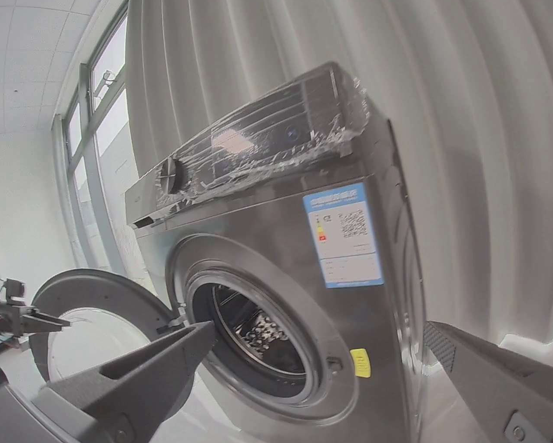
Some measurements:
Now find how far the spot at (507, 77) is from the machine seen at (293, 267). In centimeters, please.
Approx. 72cm.
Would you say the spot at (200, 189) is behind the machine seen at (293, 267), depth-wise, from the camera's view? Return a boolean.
True
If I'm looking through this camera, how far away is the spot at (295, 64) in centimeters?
Approx. 66cm.
